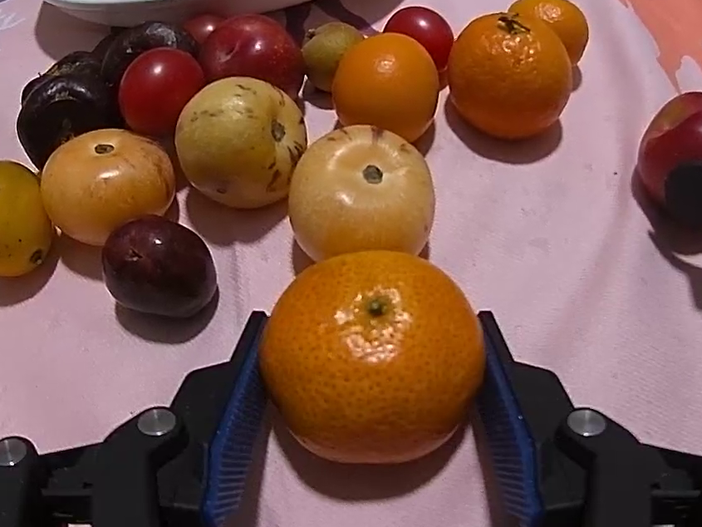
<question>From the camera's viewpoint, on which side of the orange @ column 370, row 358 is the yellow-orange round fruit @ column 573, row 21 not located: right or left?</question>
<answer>left</answer>
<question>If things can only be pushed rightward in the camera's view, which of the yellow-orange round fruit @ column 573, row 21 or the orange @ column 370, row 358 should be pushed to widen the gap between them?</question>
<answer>the yellow-orange round fruit</answer>
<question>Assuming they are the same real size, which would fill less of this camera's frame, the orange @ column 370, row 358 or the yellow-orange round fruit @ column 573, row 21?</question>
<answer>the yellow-orange round fruit</answer>
